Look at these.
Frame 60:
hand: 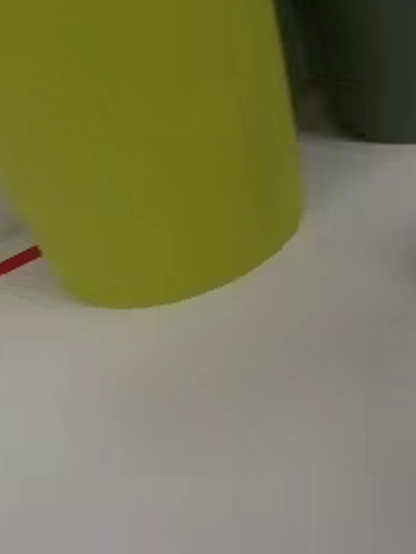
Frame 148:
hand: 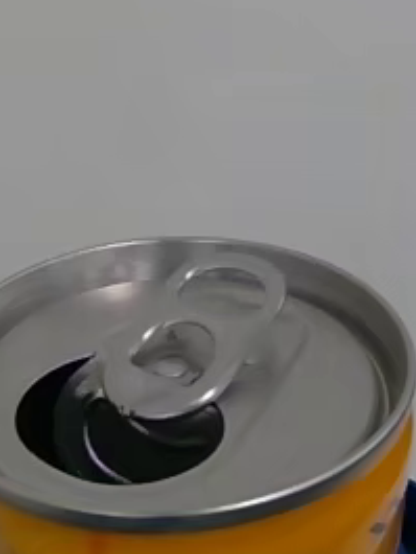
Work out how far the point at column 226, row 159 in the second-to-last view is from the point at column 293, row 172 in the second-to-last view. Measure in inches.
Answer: Roughly 2.6in
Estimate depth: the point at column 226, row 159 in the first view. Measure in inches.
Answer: Roughly 16.0in
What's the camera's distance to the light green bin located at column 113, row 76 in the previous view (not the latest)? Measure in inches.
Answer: Roughly 14.3in
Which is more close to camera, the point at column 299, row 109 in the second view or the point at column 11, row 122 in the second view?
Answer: The point at column 11, row 122 in the second view
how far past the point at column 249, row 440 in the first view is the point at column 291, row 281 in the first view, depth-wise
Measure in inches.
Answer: Roughly 3.6in
